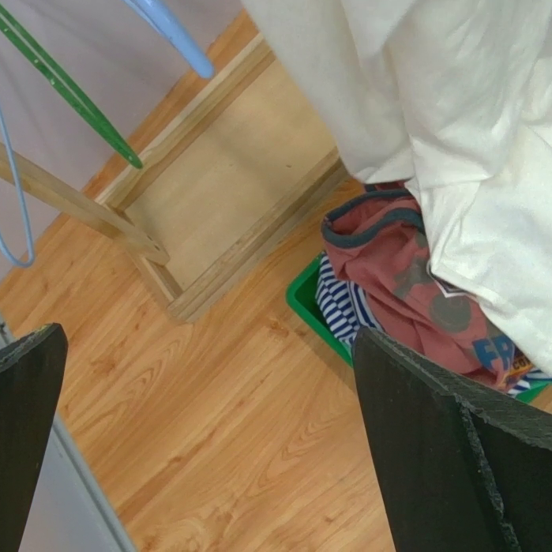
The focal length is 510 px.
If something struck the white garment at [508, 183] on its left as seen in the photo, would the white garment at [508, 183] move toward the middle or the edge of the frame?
the edge

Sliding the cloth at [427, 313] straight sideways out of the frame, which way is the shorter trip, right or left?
right

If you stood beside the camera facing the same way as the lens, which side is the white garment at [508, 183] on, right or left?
right

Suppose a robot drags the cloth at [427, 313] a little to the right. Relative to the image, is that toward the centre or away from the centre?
away from the centre

